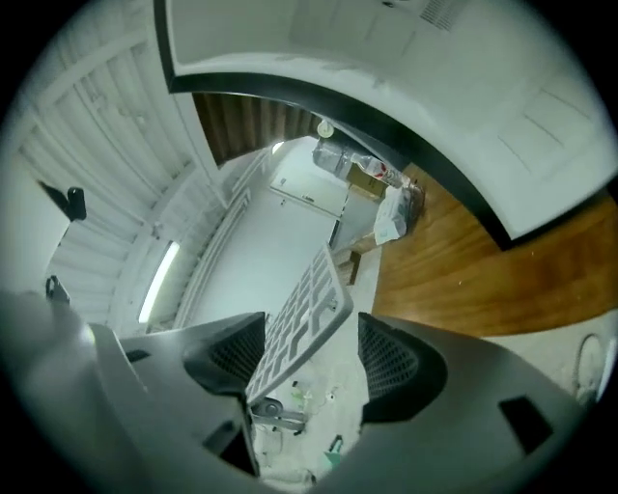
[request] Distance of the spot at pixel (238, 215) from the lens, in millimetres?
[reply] around 3145 mm
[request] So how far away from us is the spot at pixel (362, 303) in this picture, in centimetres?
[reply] around 172.8 cm
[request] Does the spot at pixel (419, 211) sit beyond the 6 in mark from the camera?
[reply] yes
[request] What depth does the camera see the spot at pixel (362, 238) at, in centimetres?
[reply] around 189.6 cm
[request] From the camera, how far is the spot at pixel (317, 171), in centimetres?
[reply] around 403.6 cm
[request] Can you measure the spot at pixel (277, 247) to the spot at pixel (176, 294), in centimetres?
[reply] around 237.7 cm
